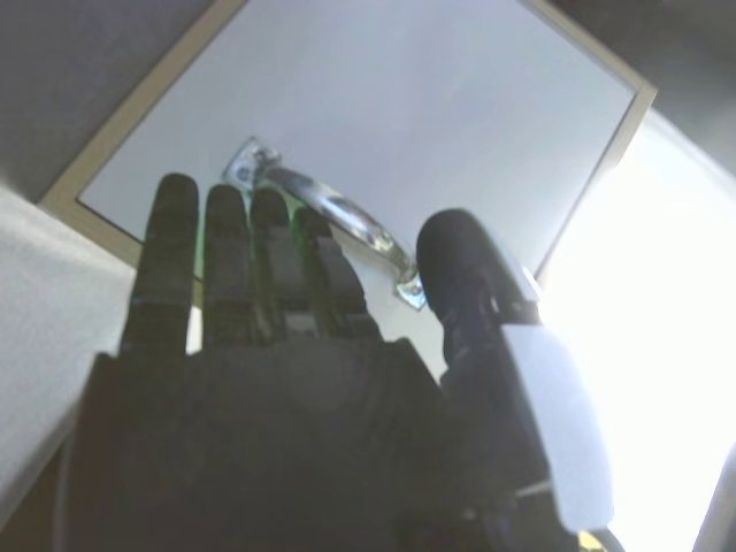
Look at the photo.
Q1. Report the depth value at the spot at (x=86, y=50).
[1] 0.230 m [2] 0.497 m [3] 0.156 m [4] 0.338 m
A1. [3]

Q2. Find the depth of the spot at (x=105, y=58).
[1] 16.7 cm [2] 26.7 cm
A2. [1]

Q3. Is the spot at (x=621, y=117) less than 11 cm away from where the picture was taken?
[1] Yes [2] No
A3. [2]

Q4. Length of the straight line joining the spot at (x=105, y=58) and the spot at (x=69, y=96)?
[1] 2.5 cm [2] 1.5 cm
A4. [1]

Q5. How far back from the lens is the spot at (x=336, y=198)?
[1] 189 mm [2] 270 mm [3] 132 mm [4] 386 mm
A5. [1]

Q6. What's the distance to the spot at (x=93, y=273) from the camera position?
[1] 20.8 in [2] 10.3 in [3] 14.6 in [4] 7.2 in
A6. [2]

